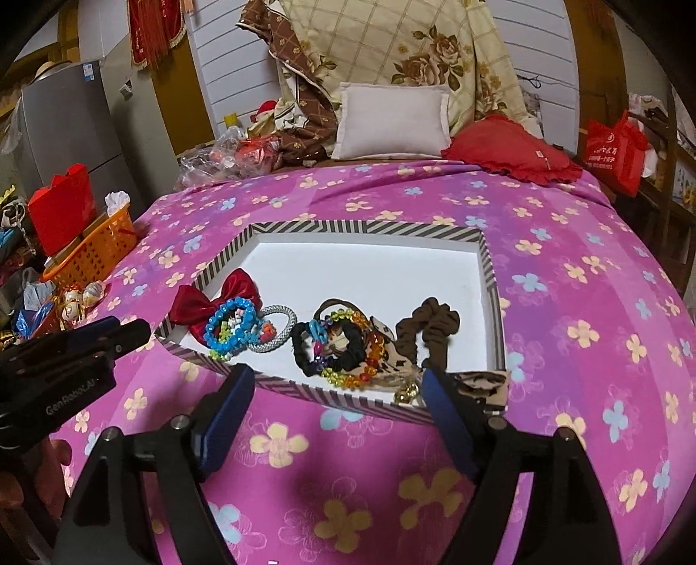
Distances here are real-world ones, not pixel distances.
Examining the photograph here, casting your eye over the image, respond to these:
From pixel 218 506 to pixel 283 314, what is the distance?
0.198 meters

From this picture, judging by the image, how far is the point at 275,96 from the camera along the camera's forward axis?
0.905 m

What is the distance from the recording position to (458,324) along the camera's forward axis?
21.5cm

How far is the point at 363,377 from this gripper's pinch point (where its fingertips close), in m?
0.066

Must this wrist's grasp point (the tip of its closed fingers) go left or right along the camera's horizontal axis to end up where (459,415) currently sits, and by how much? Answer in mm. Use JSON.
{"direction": "right", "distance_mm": 40}

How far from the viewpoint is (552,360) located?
0.175 metres

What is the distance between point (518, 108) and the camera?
576 millimetres

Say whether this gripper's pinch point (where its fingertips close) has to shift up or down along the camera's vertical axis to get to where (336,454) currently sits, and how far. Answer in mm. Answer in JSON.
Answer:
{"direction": "down", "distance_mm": 75}

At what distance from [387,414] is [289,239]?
285mm

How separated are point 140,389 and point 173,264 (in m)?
0.268

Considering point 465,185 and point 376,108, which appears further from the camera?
point 376,108

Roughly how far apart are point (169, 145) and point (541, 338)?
1.773 metres

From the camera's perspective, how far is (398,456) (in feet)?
0.513

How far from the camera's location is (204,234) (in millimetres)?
446

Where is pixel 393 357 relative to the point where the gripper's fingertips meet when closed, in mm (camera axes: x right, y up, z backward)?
(42, -7, -60)

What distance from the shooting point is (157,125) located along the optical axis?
106.5 centimetres

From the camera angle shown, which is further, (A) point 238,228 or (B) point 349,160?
(B) point 349,160

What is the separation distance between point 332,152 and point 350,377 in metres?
0.861

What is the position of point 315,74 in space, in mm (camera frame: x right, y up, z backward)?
(-76, 825, -723)

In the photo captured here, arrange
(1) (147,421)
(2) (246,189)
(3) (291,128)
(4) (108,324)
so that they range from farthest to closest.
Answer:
(3) (291,128) → (2) (246,189) → (1) (147,421) → (4) (108,324)

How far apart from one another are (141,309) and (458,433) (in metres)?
0.445

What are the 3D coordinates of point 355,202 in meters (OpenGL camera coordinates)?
(0.036, 0.172, -0.460)

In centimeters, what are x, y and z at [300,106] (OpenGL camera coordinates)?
(-12.9, 70.3, -79.1)

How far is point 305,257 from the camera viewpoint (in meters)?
0.345

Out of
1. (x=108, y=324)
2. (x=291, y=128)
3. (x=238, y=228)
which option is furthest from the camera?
(x=291, y=128)

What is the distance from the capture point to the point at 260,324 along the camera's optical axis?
0.260 metres

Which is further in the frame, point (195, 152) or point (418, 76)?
point (195, 152)
